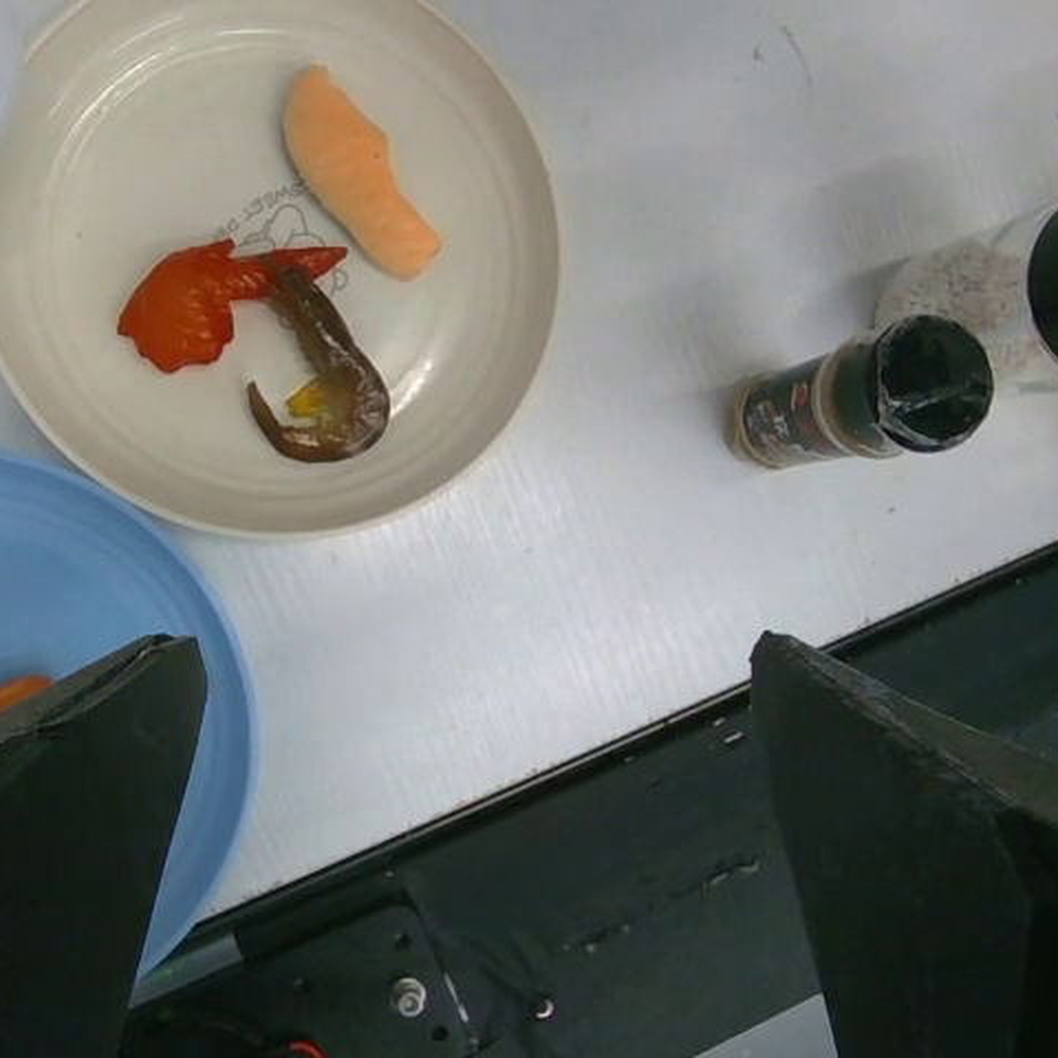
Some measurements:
### The spice bottle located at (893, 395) is the target. Which way does the cream plate located at (135, 170) have to move in the image to reach it, right or left?
right

### Is the spice bottle narrow enough for gripper fingers that max out at 7 cm? Reply YES or NO.
YES

### Answer down or up: on screen, which way is the cream plate located at (135, 170) from the spice bottle?
up

### the move from the blue plate located at (38, 574) to the spice bottle located at (893, 395) in camera left/right, up/down, forward/back?
27.3 cm right, then 5.4 cm up, then 5.3 cm back

